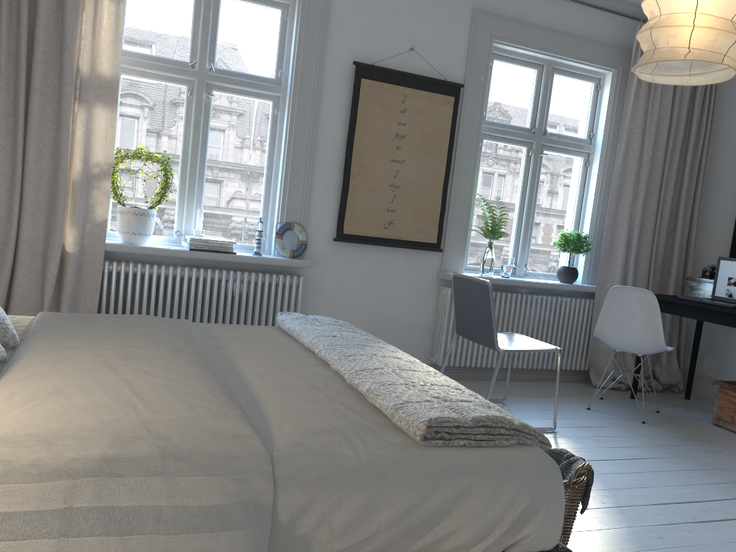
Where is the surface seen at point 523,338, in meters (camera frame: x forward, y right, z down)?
(3.75, 0.92, 0.30)

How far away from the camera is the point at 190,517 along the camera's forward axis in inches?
44.4

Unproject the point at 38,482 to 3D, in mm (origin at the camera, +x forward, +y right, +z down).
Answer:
(1073, -555, 328)

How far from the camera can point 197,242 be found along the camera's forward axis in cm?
369

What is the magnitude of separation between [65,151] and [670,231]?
4193 millimetres

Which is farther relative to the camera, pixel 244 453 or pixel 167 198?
pixel 167 198

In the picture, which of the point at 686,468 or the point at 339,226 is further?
the point at 339,226

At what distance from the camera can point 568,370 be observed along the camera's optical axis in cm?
494

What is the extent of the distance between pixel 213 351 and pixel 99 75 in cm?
205

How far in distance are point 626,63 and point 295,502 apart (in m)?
4.59

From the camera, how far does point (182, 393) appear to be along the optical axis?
1443mm

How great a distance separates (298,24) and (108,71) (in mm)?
1177

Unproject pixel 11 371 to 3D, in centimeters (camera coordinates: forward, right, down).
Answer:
(150, -84, 20)

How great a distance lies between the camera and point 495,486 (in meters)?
1.39

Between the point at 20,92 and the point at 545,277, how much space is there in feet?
11.9

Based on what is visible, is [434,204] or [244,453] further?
[434,204]

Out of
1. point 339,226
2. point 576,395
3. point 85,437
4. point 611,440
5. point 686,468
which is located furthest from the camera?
point 576,395

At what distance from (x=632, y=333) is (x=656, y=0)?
2426 mm

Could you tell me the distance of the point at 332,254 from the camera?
4.16m

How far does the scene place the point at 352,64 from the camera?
4039 millimetres

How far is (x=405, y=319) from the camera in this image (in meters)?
4.41

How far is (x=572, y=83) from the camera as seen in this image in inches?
188

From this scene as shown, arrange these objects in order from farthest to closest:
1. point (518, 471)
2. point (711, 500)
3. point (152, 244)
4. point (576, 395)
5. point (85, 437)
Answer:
point (576, 395)
point (152, 244)
point (711, 500)
point (518, 471)
point (85, 437)
